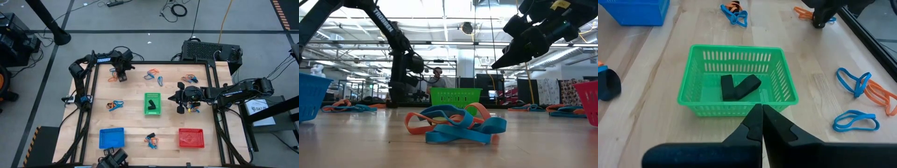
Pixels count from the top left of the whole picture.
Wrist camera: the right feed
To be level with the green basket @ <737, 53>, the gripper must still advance 6 inches.
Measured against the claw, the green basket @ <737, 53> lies left.
